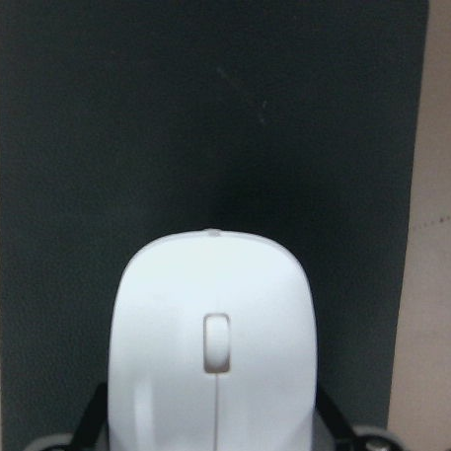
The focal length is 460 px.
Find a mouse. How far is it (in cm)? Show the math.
Pixel: (211, 370)
Opposite edges: (110, 351), (316, 351)
Apparent size = 316 - 110 = 206 px
Physical size: about 5.8 cm
Depth = focal length * physical size / apparent size = 460 * 5.8 / 206 = 13.0 cm
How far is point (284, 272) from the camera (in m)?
0.128
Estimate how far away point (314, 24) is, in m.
0.174
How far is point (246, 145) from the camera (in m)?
0.177
